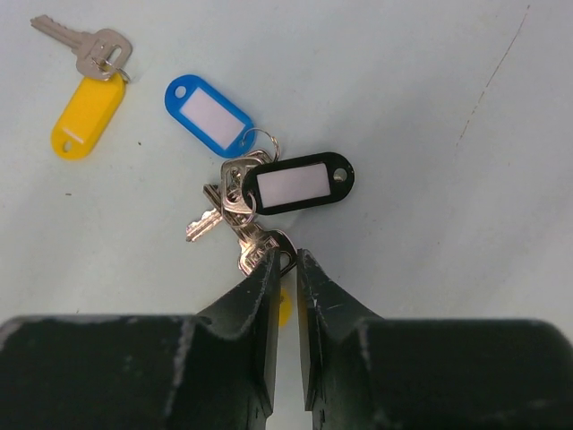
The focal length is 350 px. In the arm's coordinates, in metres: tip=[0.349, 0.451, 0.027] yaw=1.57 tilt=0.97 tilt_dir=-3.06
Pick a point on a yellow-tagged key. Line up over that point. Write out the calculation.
Yellow-tagged key: at (81, 125)
Spot straight below the gripper: (288, 256)
Error right in the image ≈ -0.097 m
Error up in the image ≈ 0.061 m
Image right, in the arm's axes = (cos(yaw), sin(yaw)) = (cos(1.57), sin(1.57)) = (0.001, 1.000)
Image up, in the arm's axes = (-sin(yaw), cos(yaw)) = (-1.000, 0.001)
Move = error right * image right + error up * image up = -0.097 * (0.001, 1.000) + 0.061 * (-1.000, 0.001) = (-0.061, -0.097) m
New position = tip + move = (0.349, 0.451) + (-0.061, -0.097) = (0.288, 0.354) m
Distance to move = sqrt((-0.061)^2 + (-0.097)^2) = 0.115 m
Lined up to begin with (within 0.02 m)? 0.115 >= 0.02, so no
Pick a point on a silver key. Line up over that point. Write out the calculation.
Silver key: at (94, 48)
Spot straight below the gripper: (288, 256)
Error right in the image ≈ -0.091 m
Error up in the image ≈ 0.098 m
Image right, in the arm's axes = (cos(yaw), sin(yaw)) = (cos(1.57), sin(1.57)) = (0.001, 1.000)
Image up, in the arm's axes = (-sin(yaw), cos(yaw)) = (-1.000, 0.001)
Move = error right * image right + error up * image up = -0.091 * (0.001, 1.000) + 0.098 * (-1.000, 0.001) = (-0.098, -0.091) m
New position = tip + move = (0.349, 0.451) + (-0.098, -0.091) = (0.251, 0.360) m
Distance to move = sqrt((-0.098)^2 + (-0.091)^2) = 0.134 m
Lined up to begin with (within 0.02 m)? 0.134 >= 0.02, so no
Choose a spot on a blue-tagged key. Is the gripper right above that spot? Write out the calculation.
Blue-tagged key: at (203, 111)
Spot straight below the gripper: (288, 256)
Error right in the image ≈ -0.038 m
Error up in the image ≈ 0.065 m
Image right, in the arm's axes = (cos(yaw), sin(yaw)) = (cos(1.57), sin(1.57)) = (0.001, 1.000)
Image up, in the arm's axes = (-sin(yaw), cos(yaw)) = (-1.000, 0.001)
Move = error right * image right + error up * image up = -0.038 * (0.001, 1.000) + 0.065 * (-1.000, 0.001) = (-0.065, -0.038) m
New position = tip + move = (0.349, 0.451) + (-0.065, -0.038) = (0.284, 0.413) m
Distance to move = sqrt((-0.065)^2 + (-0.038)^2) = 0.075 m
Lined up (within 0.02 m)? 0.075 >= 0.02, so no
